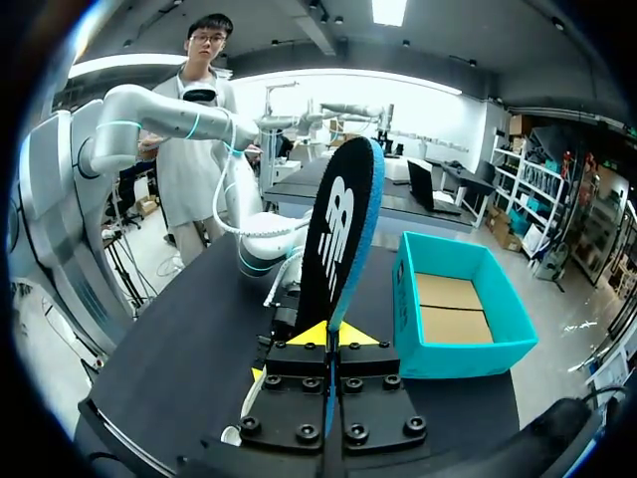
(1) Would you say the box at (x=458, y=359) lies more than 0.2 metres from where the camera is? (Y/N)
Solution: Y
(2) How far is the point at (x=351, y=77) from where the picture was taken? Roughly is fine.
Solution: 3.4 metres
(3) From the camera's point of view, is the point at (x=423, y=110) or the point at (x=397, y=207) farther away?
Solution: the point at (x=423, y=110)
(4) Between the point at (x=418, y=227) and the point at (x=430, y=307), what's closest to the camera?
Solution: the point at (x=430, y=307)
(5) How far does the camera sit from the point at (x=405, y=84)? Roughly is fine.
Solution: 3.3 metres
